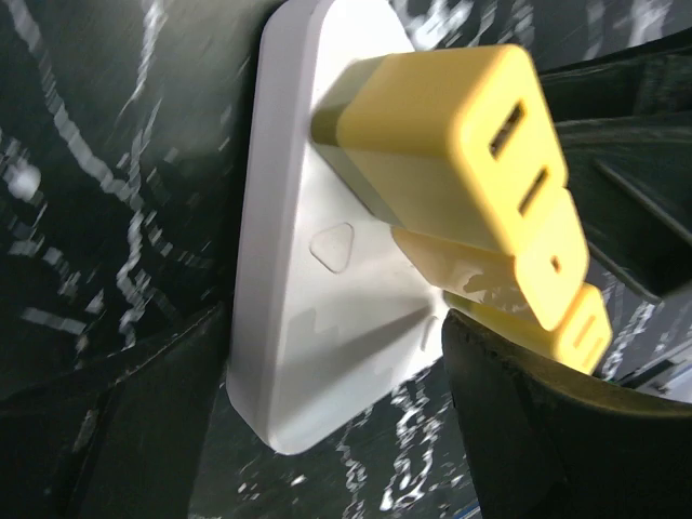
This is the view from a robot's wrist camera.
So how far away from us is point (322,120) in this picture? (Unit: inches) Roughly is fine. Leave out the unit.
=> 4
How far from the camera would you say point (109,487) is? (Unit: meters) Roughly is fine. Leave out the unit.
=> 0.07
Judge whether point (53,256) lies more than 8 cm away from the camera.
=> Yes
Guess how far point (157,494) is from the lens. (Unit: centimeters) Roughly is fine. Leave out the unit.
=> 9
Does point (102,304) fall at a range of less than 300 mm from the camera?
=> Yes
